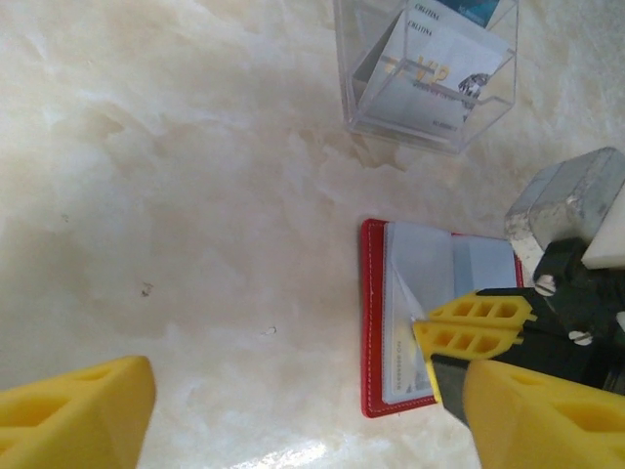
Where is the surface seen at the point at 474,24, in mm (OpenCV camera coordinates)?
(94, -119, 212)

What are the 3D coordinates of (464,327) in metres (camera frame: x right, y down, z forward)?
(0.075, 0.043, 0.182)

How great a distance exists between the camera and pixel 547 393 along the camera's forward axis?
0.073 meters

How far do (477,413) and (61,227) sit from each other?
0.143 meters

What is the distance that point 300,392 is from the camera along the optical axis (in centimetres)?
17.8

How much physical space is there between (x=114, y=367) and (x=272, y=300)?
0.099 meters

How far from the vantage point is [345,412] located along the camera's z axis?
0.190 m

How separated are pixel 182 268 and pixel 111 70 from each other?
8.5cm

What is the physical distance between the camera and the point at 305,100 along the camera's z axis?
0.208 meters

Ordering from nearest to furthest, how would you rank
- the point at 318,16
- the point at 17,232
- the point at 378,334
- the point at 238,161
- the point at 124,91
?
the point at 17,232
the point at 124,91
the point at 238,161
the point at 378,334
the point at 318,16

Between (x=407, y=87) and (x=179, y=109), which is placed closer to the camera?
(x=179, y=109)

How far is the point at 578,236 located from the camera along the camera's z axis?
0.341 feet

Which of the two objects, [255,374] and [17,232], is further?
[255,374]

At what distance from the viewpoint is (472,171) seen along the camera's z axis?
0.285m

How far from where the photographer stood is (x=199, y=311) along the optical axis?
159 millimetres

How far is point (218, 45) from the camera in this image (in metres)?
0.183

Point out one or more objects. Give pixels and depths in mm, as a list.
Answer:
- printed card [402, 360]: 205 mm
- silver-grey card [430, 73]: 219 mm
- red card holder [373, 322]: 202 mm

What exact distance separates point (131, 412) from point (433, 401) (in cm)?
18.3
